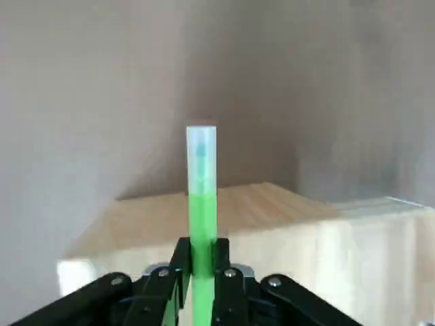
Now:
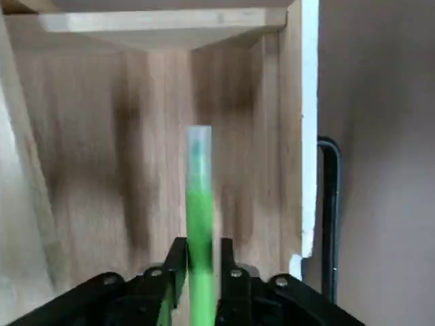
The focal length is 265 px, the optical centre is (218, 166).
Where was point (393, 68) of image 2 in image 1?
[417, 181]
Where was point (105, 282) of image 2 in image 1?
on the gripper
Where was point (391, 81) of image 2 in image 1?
[416, 189]
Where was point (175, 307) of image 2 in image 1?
on the gripper
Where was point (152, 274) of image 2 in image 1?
on the gripper
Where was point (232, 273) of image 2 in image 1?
on the gripper
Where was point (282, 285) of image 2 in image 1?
on the gripper
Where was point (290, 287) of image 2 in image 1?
on the gripper
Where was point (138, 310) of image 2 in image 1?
on the gripper
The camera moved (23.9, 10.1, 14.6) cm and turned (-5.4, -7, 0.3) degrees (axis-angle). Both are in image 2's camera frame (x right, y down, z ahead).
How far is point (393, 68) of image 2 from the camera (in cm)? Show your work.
Same point in image 1: (417, 181)
Lens distortion: small
With the camera's turn undone = (417, 181) rotated by (5.4, 7, -0.3) degrees = (473, 155)
Shift in y = 155 - 68 = 87 px
Pixels from centre = 155 - 166 = -11 px
Depth = (focal length * move down - pixels from centre * move ahead) / shift = (265 * 10.1 - (-11) * 14.6) / 87 = (2676.5 - (-160.6)) / 87 = 2837.1 / 87 = 32.6 cm
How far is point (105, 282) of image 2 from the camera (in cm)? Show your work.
Same point in image 1: it moves with the camera, so can't triangulate
Depth by eye ≈ 10.1 cm
